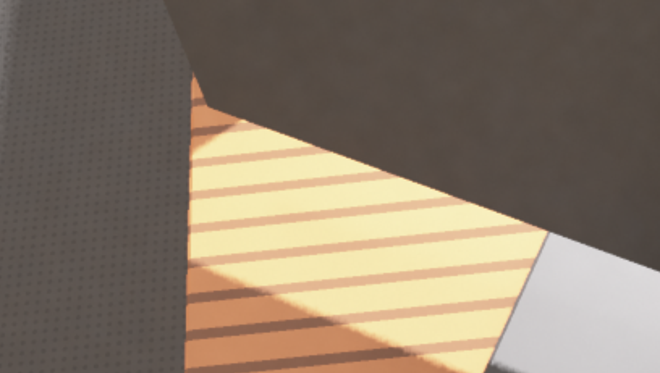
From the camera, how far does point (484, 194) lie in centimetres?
50.5

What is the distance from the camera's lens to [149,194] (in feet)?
5.608

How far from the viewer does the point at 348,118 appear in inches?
19.89

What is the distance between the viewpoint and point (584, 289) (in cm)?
56.6

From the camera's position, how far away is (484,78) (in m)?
0.428

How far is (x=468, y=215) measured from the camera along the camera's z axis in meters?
0.606
